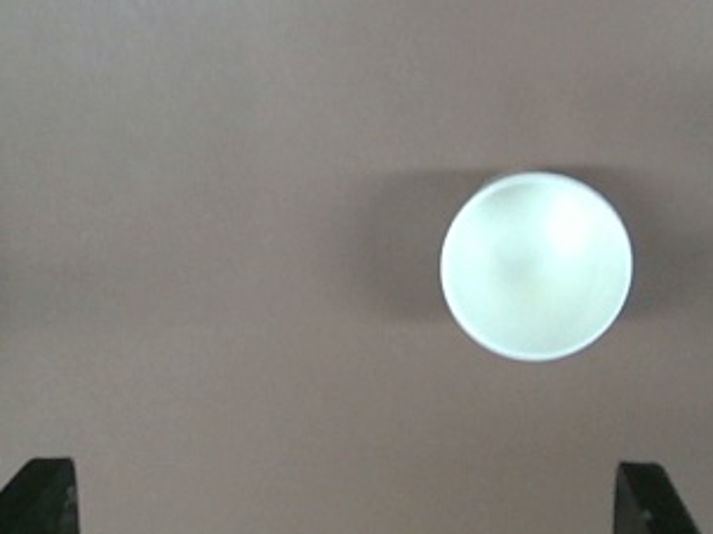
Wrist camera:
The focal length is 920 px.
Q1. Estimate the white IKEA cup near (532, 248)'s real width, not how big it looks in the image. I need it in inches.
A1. The white IKEA cup near (532, 248) is approximately 3.0 in in width.

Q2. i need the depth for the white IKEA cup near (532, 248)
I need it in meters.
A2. The z-distance from the camera to the white IKEA cup near (532, 248) is 0.368 m.

